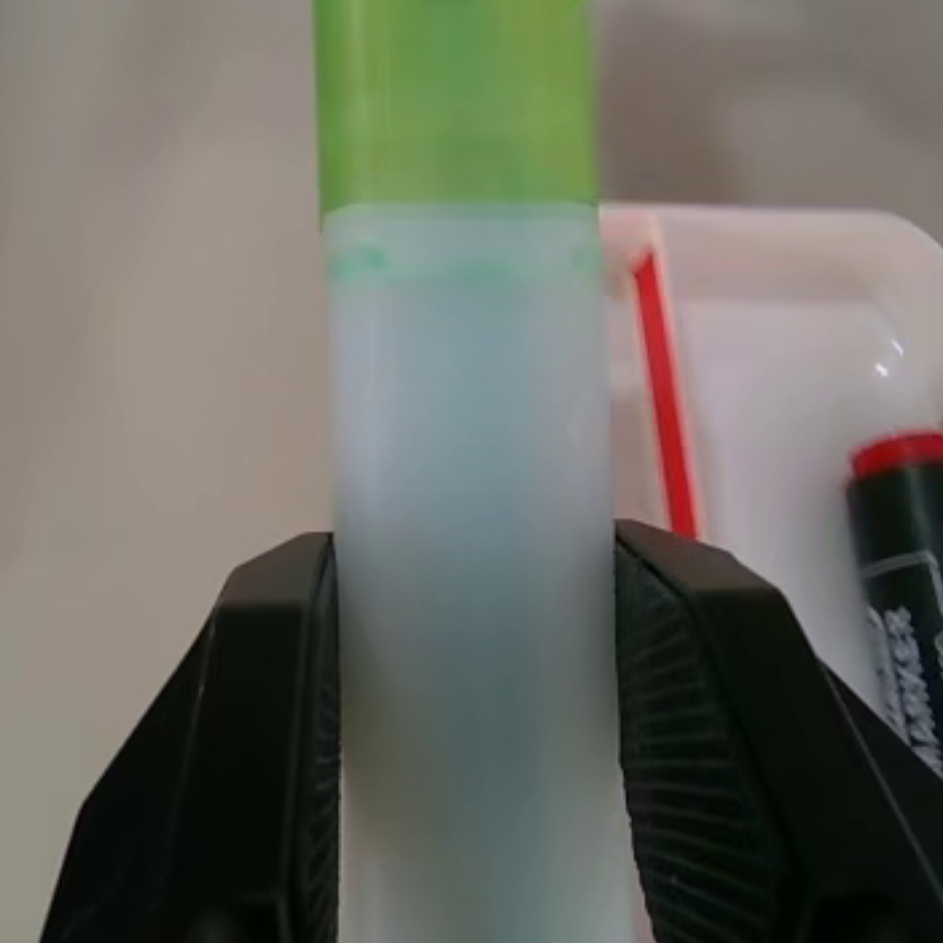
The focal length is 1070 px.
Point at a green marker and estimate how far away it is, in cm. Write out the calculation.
Pixel: (476, 533)
Edges: (338, 481), (609, 470)
Size in pixels = √((609 - 338)² + (481 - 470)²) = 271 px
Real size ≈ 2.4 cm
Distance from the camera = focal length · real size / size in pixels = 1070 · 2.4 / 271 = 9.5 cm
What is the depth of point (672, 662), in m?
0.076
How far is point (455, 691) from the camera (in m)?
0.088
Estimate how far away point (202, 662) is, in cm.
7.3
